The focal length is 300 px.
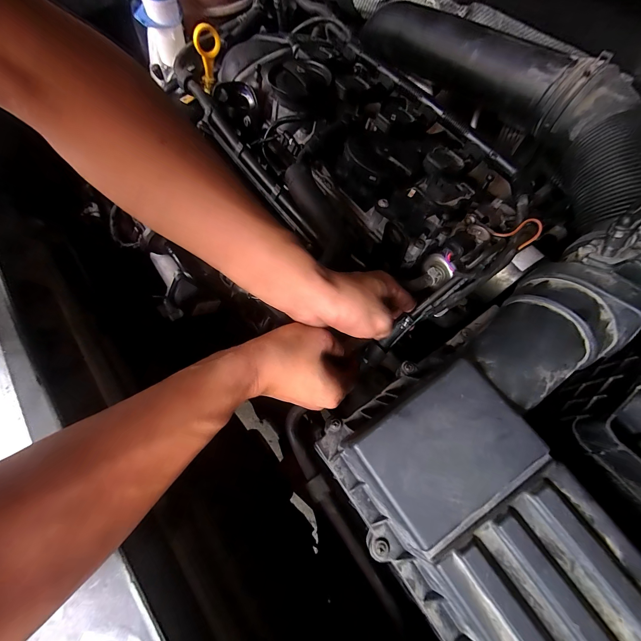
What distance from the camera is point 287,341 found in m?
0.240

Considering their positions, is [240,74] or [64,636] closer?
[64,636]

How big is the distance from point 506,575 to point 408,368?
16.5 centimetres

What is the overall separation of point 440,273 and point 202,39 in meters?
0.516

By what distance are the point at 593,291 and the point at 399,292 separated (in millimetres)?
152

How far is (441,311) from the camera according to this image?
0.378 meters

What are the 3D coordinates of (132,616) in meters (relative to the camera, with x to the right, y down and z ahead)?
(-0.127, 0.198, 0.197)

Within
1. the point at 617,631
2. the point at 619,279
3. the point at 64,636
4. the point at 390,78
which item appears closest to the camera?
the point at 617,631

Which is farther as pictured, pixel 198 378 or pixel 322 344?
pixel 322 344

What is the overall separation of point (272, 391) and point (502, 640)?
8.38 inches

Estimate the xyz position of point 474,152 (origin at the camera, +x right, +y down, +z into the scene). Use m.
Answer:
(0.197, -0.215, 0.380)

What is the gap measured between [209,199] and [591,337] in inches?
12.17

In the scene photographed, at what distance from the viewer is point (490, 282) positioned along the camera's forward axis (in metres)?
0.373

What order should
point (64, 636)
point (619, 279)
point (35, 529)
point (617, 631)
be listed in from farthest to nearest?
point (619, 279) > point (64, 636) > point (617, 631) > point (35, 529)

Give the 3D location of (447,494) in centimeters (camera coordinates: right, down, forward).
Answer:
(8.5, 11.8, 20.0)

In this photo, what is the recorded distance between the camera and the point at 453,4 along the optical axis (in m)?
0.456

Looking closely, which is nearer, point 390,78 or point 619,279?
point 619,279

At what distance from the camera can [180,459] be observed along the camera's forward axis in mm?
188

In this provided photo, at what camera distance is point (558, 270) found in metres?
0.262

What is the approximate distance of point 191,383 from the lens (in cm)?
20.6

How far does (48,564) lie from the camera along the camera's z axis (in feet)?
0.462

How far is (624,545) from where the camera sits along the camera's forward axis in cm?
18.3

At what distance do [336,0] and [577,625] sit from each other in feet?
2.935
